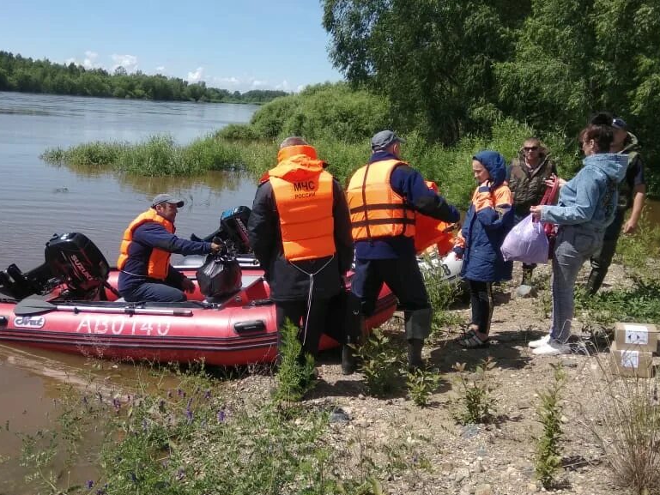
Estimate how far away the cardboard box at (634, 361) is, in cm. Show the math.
Endpoints: (609, 359), (653, 367)
Actual span ≈ 27.1 cm
Span in pixels = √((653 − 609)² + (367 − 359)²) = 45 px
Focal length ≈ 650 px
Distance from the camera = focal length × actual span ÷ span in pixels = 650 × 27.1 ÷ 45 = 391.4 cm
